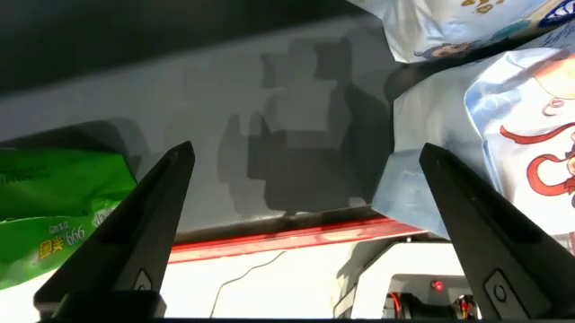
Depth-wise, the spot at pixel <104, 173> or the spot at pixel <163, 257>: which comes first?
Weighing the spot at pixel <104, 173> against the spot at pixel <163, 257> for camera distance, the nearer is the spot at pixel <163, 257>.

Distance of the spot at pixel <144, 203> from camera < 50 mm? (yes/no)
No

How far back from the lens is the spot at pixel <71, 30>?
The spot at pixel <71, 30> lies at roughly 239 mm from the camera.

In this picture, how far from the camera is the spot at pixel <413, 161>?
From the look of it, the spot at pixel <413, 161> is 139 mm from the camera.

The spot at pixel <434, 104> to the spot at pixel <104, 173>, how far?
The spot at pixel <434, 104> and the spot at pixel <104, 173> are 200 mm apart.

